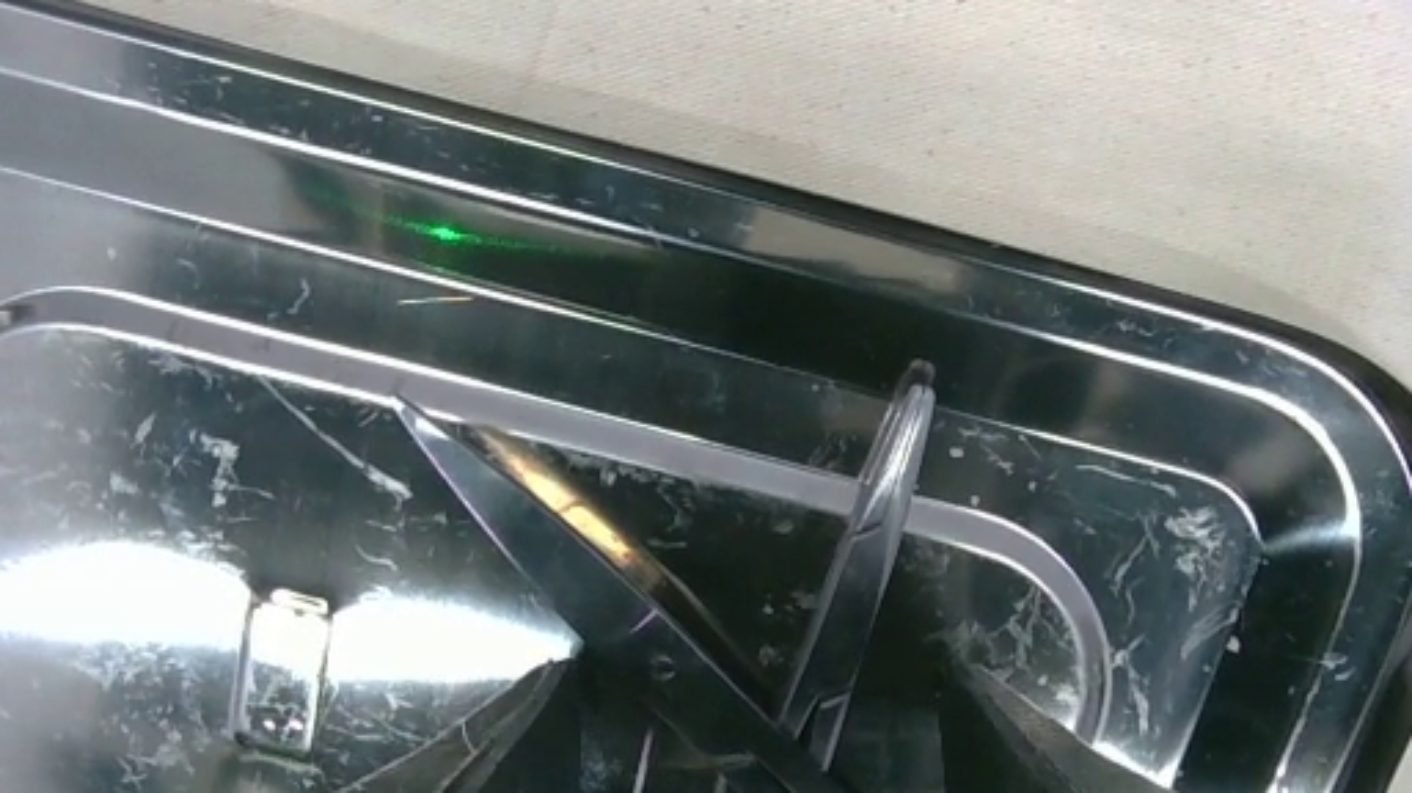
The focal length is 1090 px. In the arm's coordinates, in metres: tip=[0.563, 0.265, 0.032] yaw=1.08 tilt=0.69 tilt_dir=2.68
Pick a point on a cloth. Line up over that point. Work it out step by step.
Cloth: at (1330, 108)
Going straight down, the gripper lands at: (758, 681)
Error right in the picture ≈ 0.071 m
Error up in the picture ≈ 0.075 m
Picture right, in the arm's axes = (cos(yaw), sin(yaw)) = (cos(1.08), sin(1.08)) = (0.471, 0.882)
Picture up, in the arm's axes = (-sin(yaw), cos(yaw)) = (-0.882, 0.471)
Move = error right × picture right + error up × picture up = 0.071 × (0.471, 0.882) + 0.075 × (-0.882, 0.471) = (-0.033, 0.098) m
New position = tip + move = (0.563, 0.265) + (-0.033, 0.098) = (0.530, 0.363) m
Distance to move = √((-0.033)² + 0.098²) = 0.103 m
Lined up before moving (within 0.02 m)? 0.103 ≥ 0.02, so no
